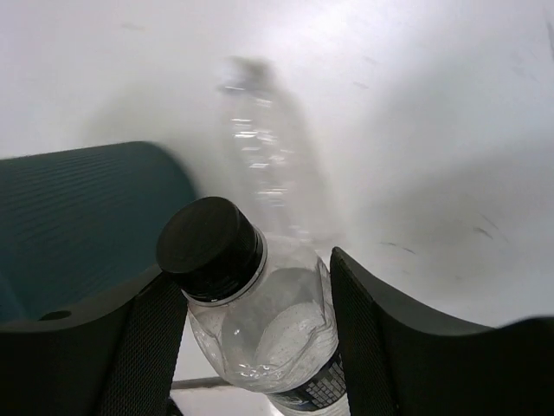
depth reading for the surface at <148, 299>: 3.8 inches
the surface at <310, 401> distance from lens: 5.8 inches
the surface at <58, 160> camera depth: 11.7 inches
the surface at <499, 179> vs the surface at <403, 295> depth delta: 7.9 inches
